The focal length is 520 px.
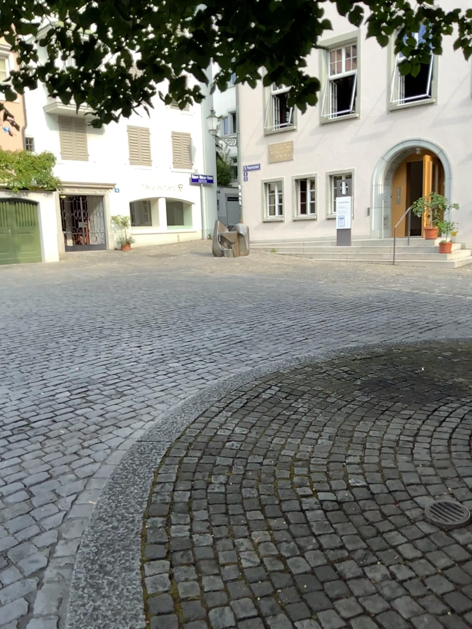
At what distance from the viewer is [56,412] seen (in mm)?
4113

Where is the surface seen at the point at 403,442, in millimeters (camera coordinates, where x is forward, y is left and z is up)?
(3209, -1025, -800)

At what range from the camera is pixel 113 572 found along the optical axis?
2.07 meters

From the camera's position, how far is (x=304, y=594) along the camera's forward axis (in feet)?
6.42

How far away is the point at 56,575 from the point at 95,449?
124 centimetres

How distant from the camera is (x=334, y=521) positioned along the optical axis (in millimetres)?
2430

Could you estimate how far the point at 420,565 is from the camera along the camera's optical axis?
2109mm

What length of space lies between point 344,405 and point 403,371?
3.57 feet

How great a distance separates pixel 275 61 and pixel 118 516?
3.15 meters

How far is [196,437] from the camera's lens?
11.0 ft

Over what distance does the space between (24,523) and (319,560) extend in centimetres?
149

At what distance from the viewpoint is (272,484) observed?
2.77 meters

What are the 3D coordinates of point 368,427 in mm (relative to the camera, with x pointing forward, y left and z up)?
(3467, -878, -766)

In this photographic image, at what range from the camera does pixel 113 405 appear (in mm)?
4219

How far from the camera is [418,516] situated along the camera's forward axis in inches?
96.3

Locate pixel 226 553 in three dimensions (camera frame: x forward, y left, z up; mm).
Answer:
(2203, 46, -1017)

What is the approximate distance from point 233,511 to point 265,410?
1346mm
